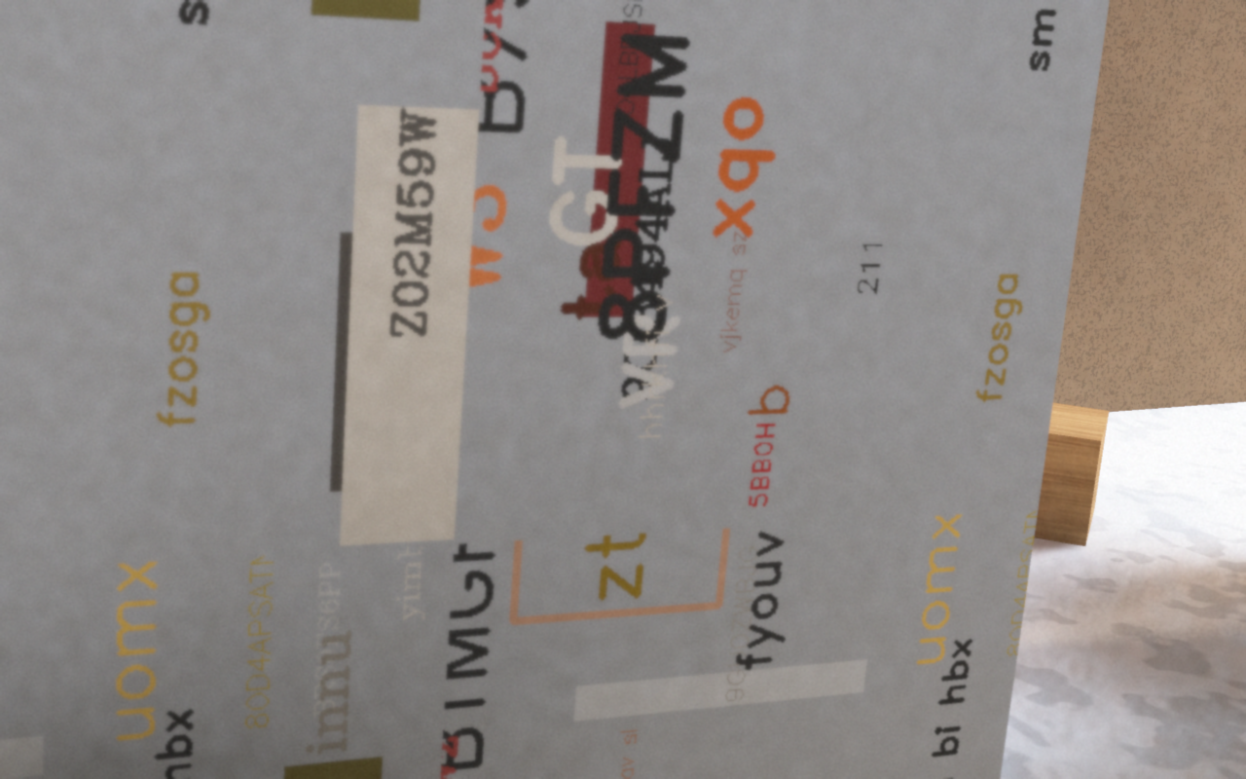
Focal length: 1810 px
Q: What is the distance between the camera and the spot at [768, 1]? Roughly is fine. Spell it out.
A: Seven inches
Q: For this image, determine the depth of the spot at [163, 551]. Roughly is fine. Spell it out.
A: Six inches
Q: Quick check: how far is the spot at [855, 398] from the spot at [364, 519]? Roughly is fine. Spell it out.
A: Two inches
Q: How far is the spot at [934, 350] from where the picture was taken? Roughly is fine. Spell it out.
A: Eight inches
